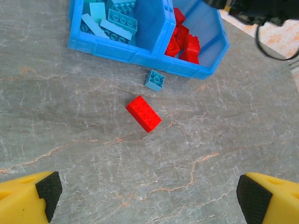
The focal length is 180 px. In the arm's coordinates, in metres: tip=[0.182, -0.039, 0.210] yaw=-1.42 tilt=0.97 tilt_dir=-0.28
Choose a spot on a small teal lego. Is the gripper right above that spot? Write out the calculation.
Small teal lego: at (154, 79)
Spot straight below the gripper: (76, 186)
Offset right in the image ≈ 0.118 m
Offset up in the image ≈ 0.200 m
Image right, in the arm's axes = (cos(yaw), sin(yaw)) = (cos(-1.42), sin(-1.42)) = (0.150, -0.989)
Image up, in the arm's axes = (-sin(yaw), cos(yaw)) = (0.989, 0.150)
Move = offset right × image right + offset up × image up = 0.118 × (0.150, -0.989) + 0.200 × (0.989, 0.150) = (0.215, -0.087) m
New position = tip + move = (0.182, -0.039) + (0.215, -0.087) = (0.397, -0.126) m
Distance to move = √(0.215² + (-0.087)²) = 0.232 m
Lined up (within 0.02 m)? 0.232 ≥ 0.02, so no
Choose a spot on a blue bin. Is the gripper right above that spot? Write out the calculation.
Blue bin: at (122, 47)
Spot straight below the gripper: (76, 186)
Offset right in the image ≈ 0.036 m
Offset up in the image ≈ 0.221 m
Image right, in the arm's axes = (cos(yaw), sin(yaw)) = (cos(-1.42), sin(-1.42)) = (0.150, -0.989)
Image up, in the arm's axes = (-sin(yaw), cos(yaw)) = (0.989, 0.150)
Move = offset right × image right + offset up × image up = 0.036 × (0.150, -0.989) + 0.221 × (0.989, 0.150) = (0.224, -0.002) m
New position = tip + move = (0.182, -0.039) + (0.224, -0.002) = (0.406, -0.041) m
Distance to move = √(0.224² + (-0.002)²) = 0.224 m
Lined up (within 0.02 m)? 0.224 ≥ 0.02, so no
